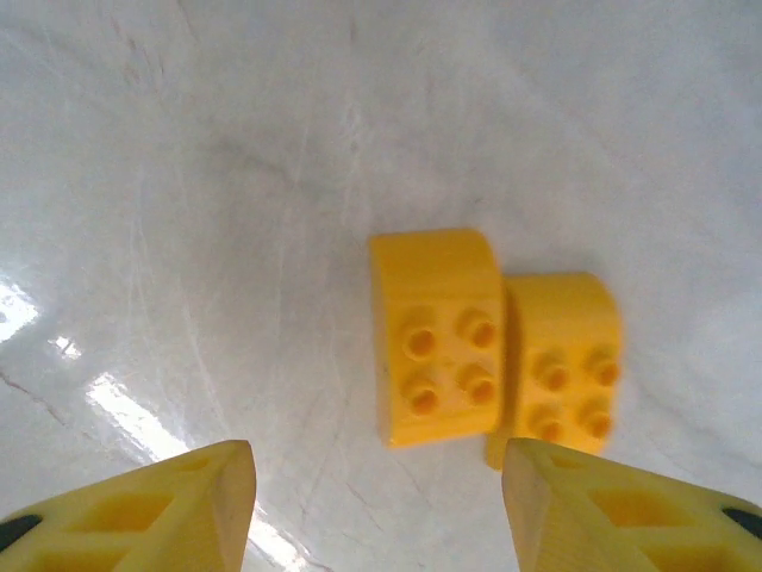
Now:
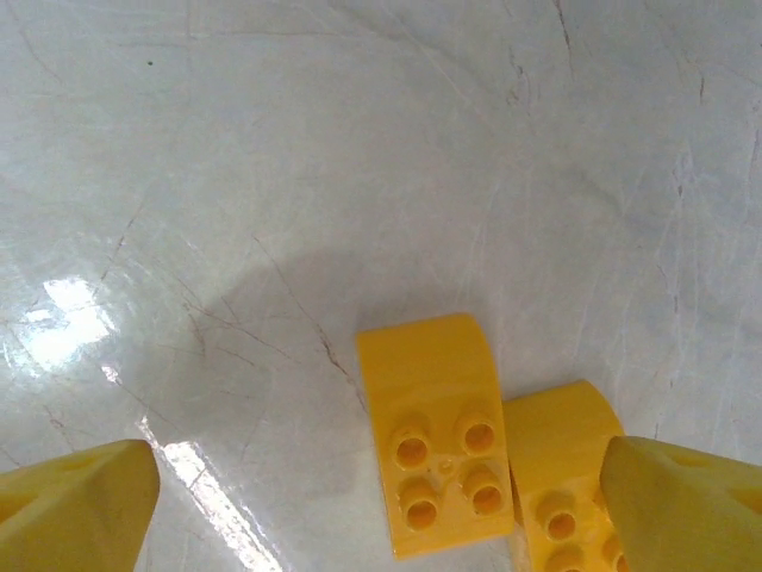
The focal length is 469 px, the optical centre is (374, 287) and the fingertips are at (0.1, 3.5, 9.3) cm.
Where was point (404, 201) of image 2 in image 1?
[36, 208]
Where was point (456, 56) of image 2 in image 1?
[47, 37]
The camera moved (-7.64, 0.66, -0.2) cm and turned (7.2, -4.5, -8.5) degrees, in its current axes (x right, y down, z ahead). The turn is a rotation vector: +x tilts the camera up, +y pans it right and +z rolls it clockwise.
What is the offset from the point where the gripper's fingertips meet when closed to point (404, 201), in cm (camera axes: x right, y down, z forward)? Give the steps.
In image 1: (36, 208)
Lens distortion: small
With the camera's turn undone = (36, 208) rotated by (-7.2, 4.5, 8.5) degrees = (104, 227)
Parallax in x = 104 − 404 = -300 px
Pixels from centre = 104 − 374 = -270 px
Depth = (focal length × move right − pixels from centre × move ahead) ÷ parallax = (469 × (-7.64) − (-270) × (-0.2)) ÷ (-300) = (-3583.16 − 54) ÷ (-300) = -3637.16 ÷ (-300) = 12.1 cm
Right of the camera = (x − centre x) × depth ÷ focal length = (404 − 374) × 12.1 ÷ 469 = 0.8 cm
Down from the camera = (y − centre y) × depth ÷ focal length = (201 − 287) × 12.1 ÷ 469 = -2.2 cm
From the fingertips = (right, down, depth) − fingertips = (0.8, -2.2, 12.1) − (0.1, 3.5, 9.3) = (0.7, -5.7, 2.8) cm
Would closing now pinch that exact spot? no
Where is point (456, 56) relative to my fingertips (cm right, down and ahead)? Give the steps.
In image 1: (47, 37)
Lens distortion: small
With the camera's turn undone = (47, 37) rotated by (-7.2, 4.5, 8.5) degrees = (148, 80)
Parallax in x = 148 − 456 = -308 px
Pixels from centre = 148 − 374 = -226 px
Depth = (focal length × move right − pixels from centre × move ahead) ÷ parallax = (469 × (-7.64) − (-226) × (-0.2)) ÷ (-308) = (-3583.16 − 45.2) ÷ (-308) = -3628.36 ÷ (-308) = 11.8 cm
Right of the camera = (x − centre x) × depth ÷ focal length = (456 − 374) × 11.8 ÷ 469 = 2.1 cm
Down from the camera = (y − centre y) × depth ÷ focal length = (56 − 287) × 11.8 ÷ 469 = -5.8 cm
From the fingertips = (right, down, depth) − fingertips = (2.1, -5.8, 11.8) − (0.1, 3.5, 9.3) = (2.0, -9.3, 2.5) cm
Would closing now pinch that exact spot? no
